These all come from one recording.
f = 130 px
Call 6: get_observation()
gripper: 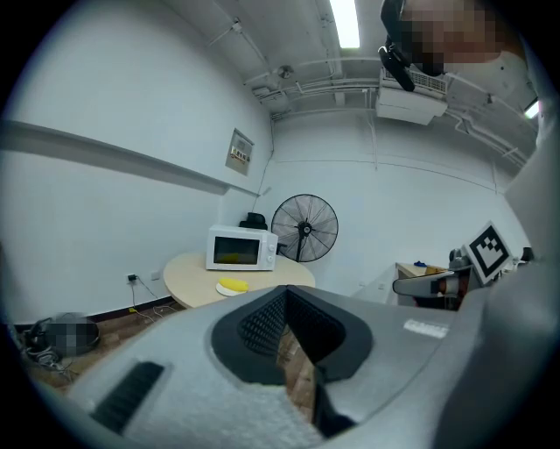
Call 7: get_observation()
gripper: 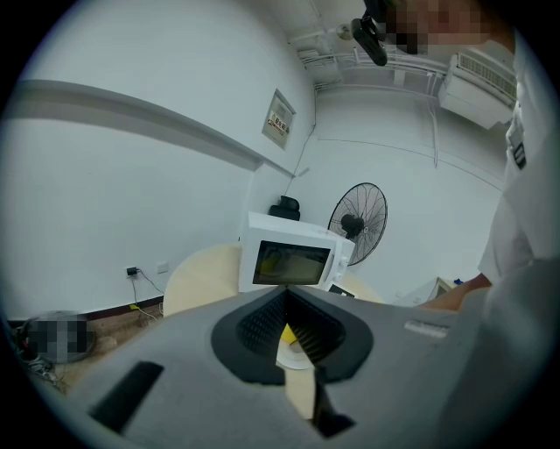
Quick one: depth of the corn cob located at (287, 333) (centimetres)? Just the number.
29
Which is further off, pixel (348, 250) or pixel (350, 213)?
pixel (350, 213)
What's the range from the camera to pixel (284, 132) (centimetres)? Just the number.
139
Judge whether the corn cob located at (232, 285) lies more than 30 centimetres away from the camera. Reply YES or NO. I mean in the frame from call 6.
YES.
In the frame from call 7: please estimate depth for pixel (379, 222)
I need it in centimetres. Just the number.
104
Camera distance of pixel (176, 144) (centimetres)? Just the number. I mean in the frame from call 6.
92
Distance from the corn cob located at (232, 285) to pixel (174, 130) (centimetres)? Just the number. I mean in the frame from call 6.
138
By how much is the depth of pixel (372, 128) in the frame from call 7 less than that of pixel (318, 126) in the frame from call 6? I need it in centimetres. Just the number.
60
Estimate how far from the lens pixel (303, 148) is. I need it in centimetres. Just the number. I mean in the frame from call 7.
177
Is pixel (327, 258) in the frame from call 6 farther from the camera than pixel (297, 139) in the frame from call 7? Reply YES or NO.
YES.
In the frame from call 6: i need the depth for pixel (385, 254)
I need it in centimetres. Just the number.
155
